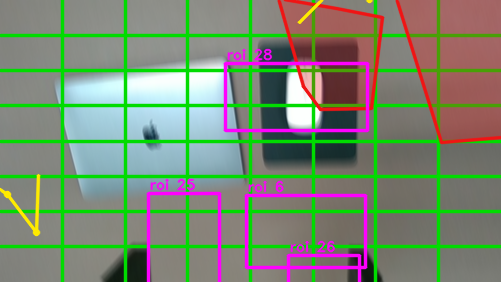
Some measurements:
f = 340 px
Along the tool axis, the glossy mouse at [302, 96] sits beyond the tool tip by 39.5 centimeters.
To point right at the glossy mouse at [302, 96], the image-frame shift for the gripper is up.
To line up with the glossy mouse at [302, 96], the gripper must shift right.
